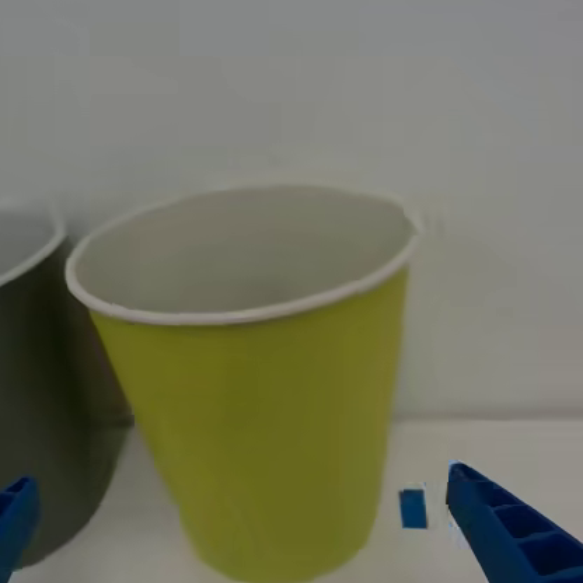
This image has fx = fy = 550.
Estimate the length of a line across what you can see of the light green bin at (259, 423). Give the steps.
Actual size ≈ 26.9 cm
Edges: (198, 553), (250, 188)
Apparent size = √((250 − 198)² + (553 − 188)²) = 369 px
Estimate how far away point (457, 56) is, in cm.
35.4
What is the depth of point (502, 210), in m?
0.403
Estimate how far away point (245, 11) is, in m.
0.354
